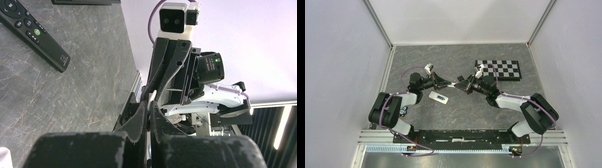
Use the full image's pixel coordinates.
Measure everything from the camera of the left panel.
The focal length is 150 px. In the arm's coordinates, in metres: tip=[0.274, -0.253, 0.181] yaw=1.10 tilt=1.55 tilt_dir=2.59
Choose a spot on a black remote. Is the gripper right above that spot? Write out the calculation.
Black remote: pixel (35, 33)
Spot straight below the gripper: (10, 120)
Gap right in the picture ≈ -0.037 m (as if seen from straight overhead; perspective puts the point's pixel right of the landing spot)
Gap up in the picture ≈ 0.113 m
Picture right, in the arm's axes = (cos(yaw), sin(yaw)) = (cos(1.10), sin(1.10)) = (0.454, 0.891)
Picture up, in the arm's axes = (-sin(yaw), cos(yaw)) = (-0.891, 0.454)
Move = gap right × picture right + gap up × picture up = -0.037 × (0.454, 0.891) + 0.113 × (-0.891, 0.454) = (-0.117, 0.018) m
Goal = tip + move = (0.274, -0.253) + (-0.117, 0.018) = (0.157, -0.235) m
Length of the move = √((-0.117)² + 0.018²) = 0.118 m
Lined up (within 0.02 m)? 0.118 ≥ 0.02, so no
